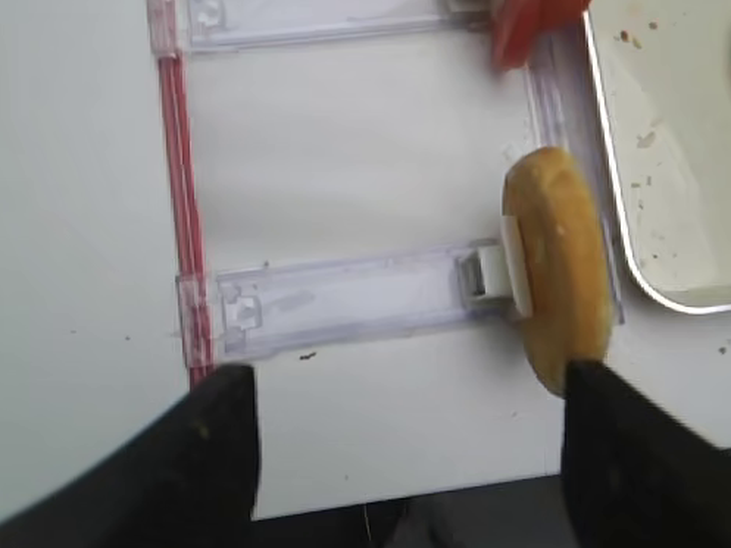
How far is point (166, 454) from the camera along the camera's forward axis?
0.292 ft

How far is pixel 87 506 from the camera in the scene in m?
0.078

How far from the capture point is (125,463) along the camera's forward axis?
0.288 ft

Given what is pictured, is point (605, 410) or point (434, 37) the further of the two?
point (434, 37)

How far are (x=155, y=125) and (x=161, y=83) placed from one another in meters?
0.020

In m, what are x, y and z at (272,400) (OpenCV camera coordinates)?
(-0.039, 0.054, 0.312)

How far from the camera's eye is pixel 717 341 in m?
0.320

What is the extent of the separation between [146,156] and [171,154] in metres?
0.011

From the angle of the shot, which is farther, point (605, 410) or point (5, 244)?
point (5, 244)

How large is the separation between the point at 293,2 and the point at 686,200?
0.202m

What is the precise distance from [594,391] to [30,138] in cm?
29.1

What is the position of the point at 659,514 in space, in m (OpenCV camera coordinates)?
(0.033, 0.027, 0.081)

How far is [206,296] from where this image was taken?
31.6cm

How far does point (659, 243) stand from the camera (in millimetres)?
322

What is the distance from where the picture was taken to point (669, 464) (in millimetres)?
82

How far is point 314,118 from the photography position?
1.066 ft

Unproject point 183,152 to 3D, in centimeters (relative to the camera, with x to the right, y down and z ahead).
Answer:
(-8.0, -5.4, 32.2)

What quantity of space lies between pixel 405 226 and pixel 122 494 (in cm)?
24.8

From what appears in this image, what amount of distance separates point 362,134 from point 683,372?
17.9 centimetres

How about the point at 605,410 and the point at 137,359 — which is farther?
the point at 137,359

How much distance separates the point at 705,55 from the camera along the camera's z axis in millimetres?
332
